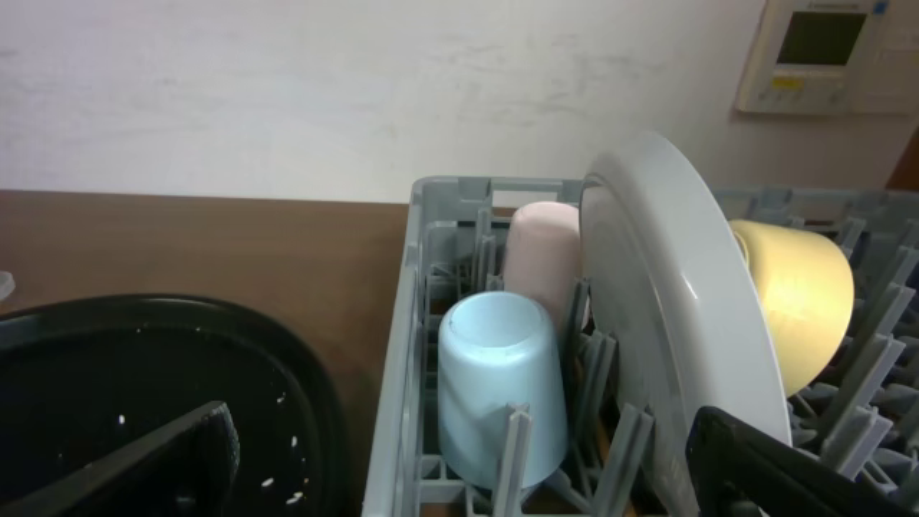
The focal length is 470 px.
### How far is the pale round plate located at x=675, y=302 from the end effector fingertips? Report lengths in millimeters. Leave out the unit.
86

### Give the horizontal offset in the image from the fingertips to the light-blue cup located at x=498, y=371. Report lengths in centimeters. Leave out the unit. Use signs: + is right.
1.9

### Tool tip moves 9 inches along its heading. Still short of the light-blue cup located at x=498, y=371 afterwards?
no

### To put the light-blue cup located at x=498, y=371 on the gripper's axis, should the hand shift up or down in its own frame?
down

